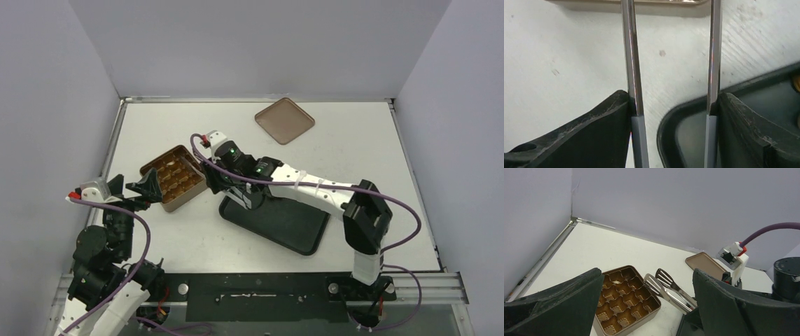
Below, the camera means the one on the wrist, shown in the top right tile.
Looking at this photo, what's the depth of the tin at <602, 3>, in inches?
10.3 inches.
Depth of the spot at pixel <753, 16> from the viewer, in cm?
27.2 centimetres.
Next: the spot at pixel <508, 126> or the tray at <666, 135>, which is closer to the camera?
The tray at <666, 135>.
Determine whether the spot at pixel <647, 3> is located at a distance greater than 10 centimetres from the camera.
Yes.
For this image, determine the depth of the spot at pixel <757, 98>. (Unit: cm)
27.5 centimetres.
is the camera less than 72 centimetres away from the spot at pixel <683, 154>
Yes.
